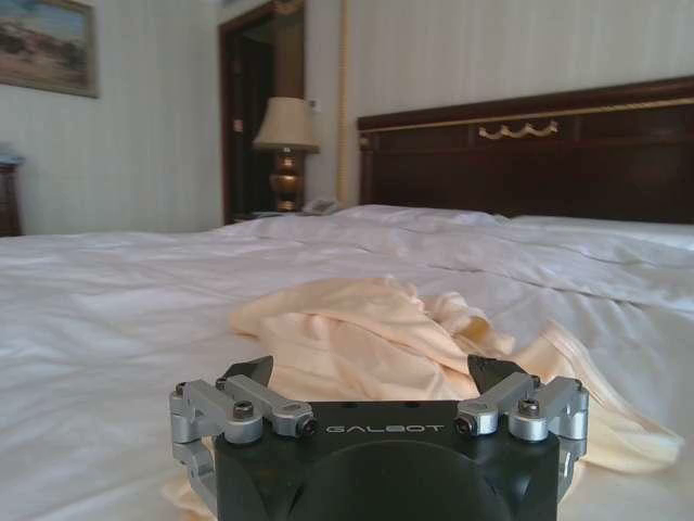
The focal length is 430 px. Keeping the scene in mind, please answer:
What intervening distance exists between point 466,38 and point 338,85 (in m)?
0.908

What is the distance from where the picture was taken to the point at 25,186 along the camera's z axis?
2884 mm

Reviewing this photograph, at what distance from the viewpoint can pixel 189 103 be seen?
3.590m

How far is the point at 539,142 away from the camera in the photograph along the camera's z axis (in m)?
1.854

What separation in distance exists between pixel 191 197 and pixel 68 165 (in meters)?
0.941

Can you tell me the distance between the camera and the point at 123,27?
3.164 meters

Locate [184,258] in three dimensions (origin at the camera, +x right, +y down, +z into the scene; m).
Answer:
(-0.407, -0.018, 1.056)

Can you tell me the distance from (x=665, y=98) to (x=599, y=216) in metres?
0.467

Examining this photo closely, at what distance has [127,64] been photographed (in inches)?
126.67

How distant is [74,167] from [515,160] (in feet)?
9.789

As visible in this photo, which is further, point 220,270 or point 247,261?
point 247,261

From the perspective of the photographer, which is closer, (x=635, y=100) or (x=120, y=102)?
(x=635, y=100)

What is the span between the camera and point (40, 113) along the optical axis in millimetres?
2885

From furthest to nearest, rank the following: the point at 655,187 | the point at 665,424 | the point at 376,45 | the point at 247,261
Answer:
the point at 376,45
the point at 655,187
the point at 247,261
the point at 665,424

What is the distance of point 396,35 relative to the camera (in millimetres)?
2373

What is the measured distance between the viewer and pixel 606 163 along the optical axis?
5.530 feet

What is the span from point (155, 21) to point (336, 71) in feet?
5.559

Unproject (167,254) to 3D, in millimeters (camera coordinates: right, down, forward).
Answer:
(-474, -30, 1113)

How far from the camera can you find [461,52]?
211.2 centimetres

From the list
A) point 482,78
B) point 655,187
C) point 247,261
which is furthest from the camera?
point 482,78

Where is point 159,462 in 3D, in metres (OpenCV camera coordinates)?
(-0.132, 0.137, 0.295)

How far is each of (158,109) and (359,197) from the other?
1980mm

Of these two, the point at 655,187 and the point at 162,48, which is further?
the point at 162,48
